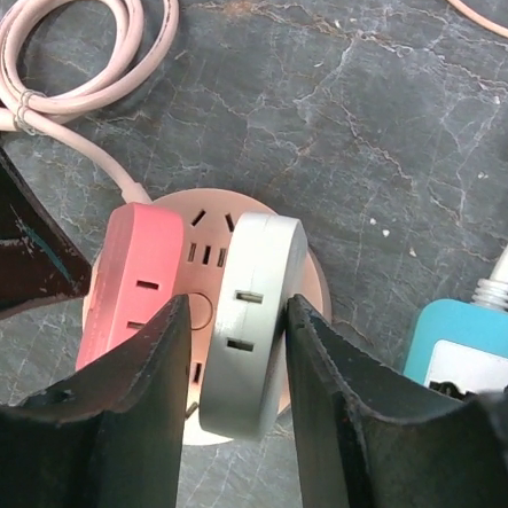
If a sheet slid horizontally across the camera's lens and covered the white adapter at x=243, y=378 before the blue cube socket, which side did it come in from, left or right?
left
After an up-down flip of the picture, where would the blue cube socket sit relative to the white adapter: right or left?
right
